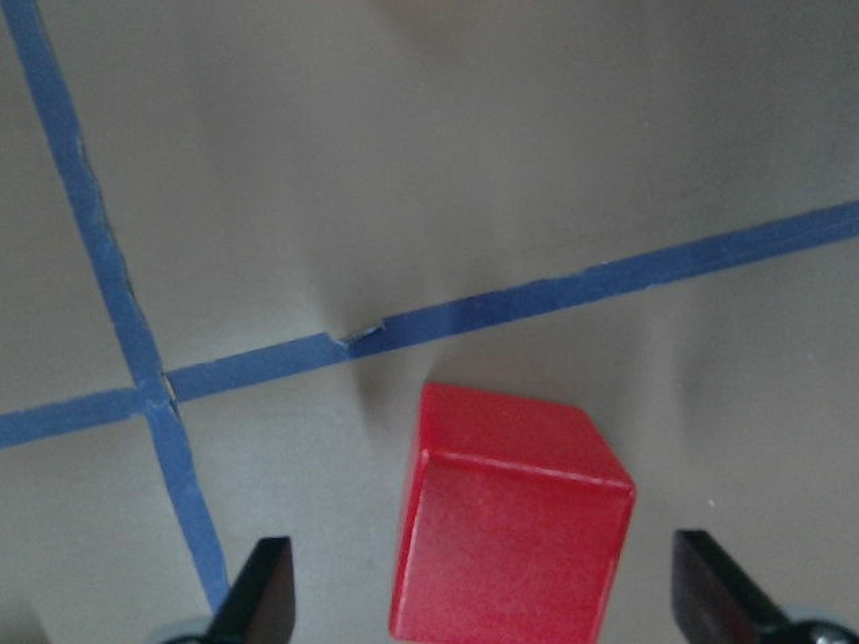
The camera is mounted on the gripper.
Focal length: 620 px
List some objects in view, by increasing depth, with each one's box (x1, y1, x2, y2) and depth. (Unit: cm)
red block: [389, 384, 635, 644]; 13.9 cm
blue tape: [1, 0, 228, 608]; 16.6 cm
blue tape: [168, 201, 859, 401]; 17.5 cm
blue tape: [0, 389, 140, 448]; 18.6 cm

